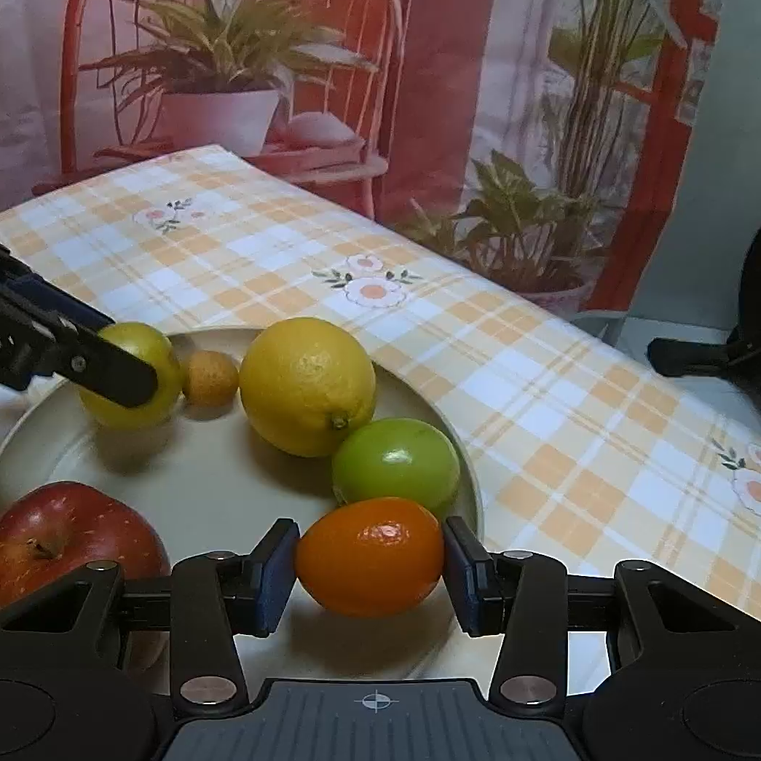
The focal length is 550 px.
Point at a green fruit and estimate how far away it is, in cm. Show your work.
Position in the image: (396, 462)
Endpoints: (335, 453), (460, 475)
Apparent span = sqrt((460 - 335)**2 + (475 - 453)**2) = 127 px
Physical span ~ 4.6 cm
Depth = focal length * physical span / apparent span = 550 * 4.6 / 127 = 19.9 cm
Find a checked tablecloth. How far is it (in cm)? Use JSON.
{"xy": [577, 405], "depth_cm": 28.5}
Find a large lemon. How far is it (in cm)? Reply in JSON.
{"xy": [307, 386], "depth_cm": 20.1}
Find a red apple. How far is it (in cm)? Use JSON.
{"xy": [70, 538], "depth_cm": 13.1}
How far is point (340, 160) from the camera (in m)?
0.652
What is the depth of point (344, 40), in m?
0.539
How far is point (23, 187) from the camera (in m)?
0.557
